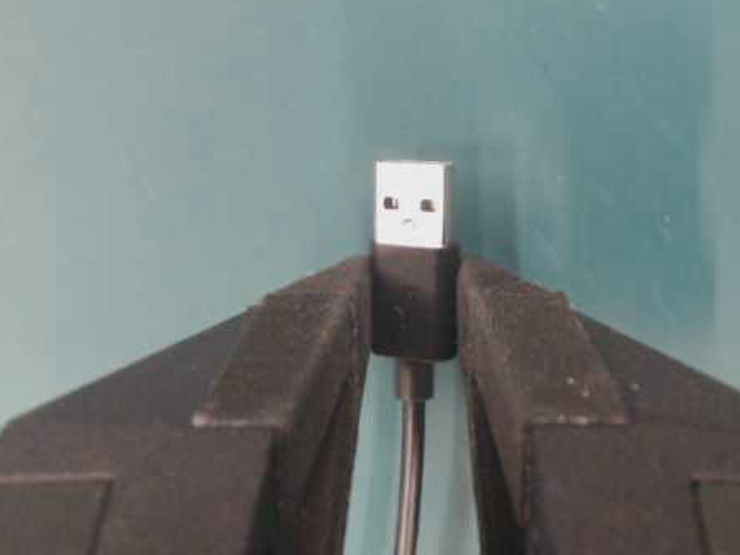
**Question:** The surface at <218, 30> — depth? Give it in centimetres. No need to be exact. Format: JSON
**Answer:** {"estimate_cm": 18}

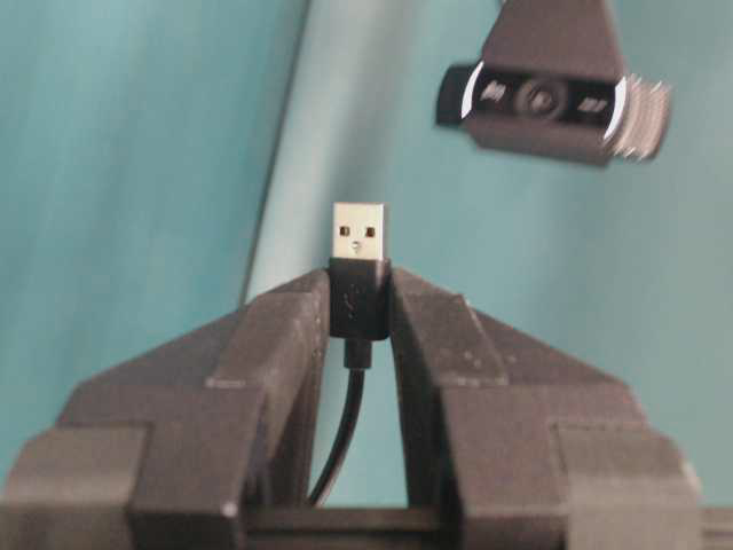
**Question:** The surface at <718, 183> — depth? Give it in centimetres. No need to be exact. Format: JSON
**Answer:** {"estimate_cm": 52}

